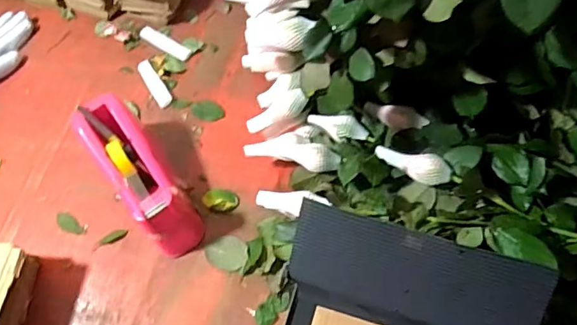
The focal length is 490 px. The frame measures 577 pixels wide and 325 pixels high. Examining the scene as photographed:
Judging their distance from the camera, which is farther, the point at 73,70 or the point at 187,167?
the point at 73,70

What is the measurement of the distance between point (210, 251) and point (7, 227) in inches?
10.97

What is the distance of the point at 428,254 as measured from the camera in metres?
0.404

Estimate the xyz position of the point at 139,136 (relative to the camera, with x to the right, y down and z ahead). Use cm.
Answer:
(-18.7, -3.3, 61.9)

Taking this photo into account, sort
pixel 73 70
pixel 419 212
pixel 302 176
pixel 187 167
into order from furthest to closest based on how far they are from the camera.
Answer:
pixel 73 70 > pixel 187 167 > pixel 302 176 > pixel 419 212

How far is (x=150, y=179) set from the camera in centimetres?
60.6

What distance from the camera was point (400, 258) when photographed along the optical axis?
1.347 feet

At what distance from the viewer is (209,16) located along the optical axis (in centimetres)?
79.6

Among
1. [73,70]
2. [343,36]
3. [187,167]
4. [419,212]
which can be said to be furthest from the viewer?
[73,70]

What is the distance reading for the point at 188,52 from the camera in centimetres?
76.5

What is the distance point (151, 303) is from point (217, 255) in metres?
0.097

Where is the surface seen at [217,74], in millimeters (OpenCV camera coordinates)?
(-109, -134, 751)

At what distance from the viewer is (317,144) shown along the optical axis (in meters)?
0.589

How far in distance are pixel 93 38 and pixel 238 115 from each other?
288 mm

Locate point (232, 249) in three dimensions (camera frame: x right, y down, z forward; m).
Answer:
(-0.071, 0.111, 0.628)

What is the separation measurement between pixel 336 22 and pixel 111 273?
0.424m

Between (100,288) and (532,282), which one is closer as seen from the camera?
(532,282)

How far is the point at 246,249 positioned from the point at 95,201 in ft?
0.735

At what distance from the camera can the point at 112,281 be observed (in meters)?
0.623

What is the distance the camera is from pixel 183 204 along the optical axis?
58.8 centimetres

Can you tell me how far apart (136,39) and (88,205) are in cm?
28.0

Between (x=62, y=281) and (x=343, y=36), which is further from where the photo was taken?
(x=62, y=281)

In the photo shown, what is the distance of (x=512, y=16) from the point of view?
0.364 metres
